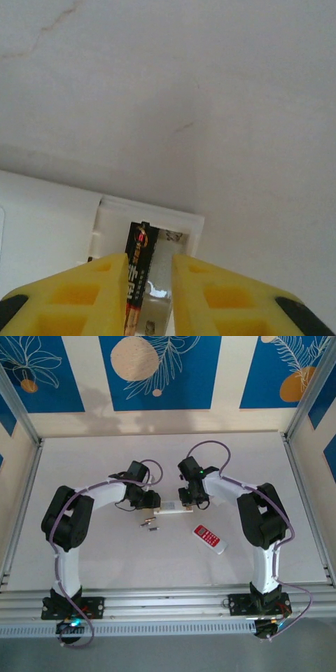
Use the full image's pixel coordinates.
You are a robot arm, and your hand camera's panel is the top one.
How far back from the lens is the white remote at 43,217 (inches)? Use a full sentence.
The camera sees the white remote at 43,217 at a depth of 3.7 in.
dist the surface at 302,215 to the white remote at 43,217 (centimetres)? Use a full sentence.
A straight line from the surface at 302,215 to the white remote at 43,217 would be 9.8 cm long.
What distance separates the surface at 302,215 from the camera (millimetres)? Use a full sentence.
Along the camera's viewing axis, the surface at 302,215 is 111 mm out.
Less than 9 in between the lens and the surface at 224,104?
yes
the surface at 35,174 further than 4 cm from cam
yes
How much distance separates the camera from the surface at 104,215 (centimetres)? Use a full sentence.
The surface at 104,215 has a depth from the camera of 9.5 cm.
